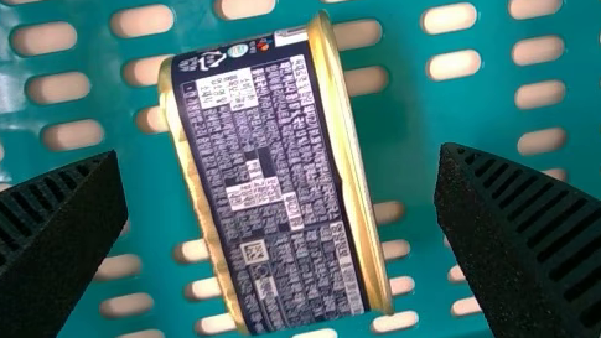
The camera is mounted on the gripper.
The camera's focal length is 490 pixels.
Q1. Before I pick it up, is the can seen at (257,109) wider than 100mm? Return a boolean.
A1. false

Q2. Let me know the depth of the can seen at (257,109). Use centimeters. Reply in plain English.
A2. The can seen at (257,109) appears at a camera distance of 12.8cm.

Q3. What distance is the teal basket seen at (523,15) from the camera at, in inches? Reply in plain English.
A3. The depth of the teal basket seen at (523,15) is 7.2in.

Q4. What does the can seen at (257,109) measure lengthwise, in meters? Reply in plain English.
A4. Along its longest axis, the can seen at (257,109) measures 0.086m.

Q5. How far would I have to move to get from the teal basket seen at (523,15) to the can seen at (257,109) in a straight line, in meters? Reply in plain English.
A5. The distance from the teal basket seen at (523,15) to the can seen at (257,109) is 0.115m.

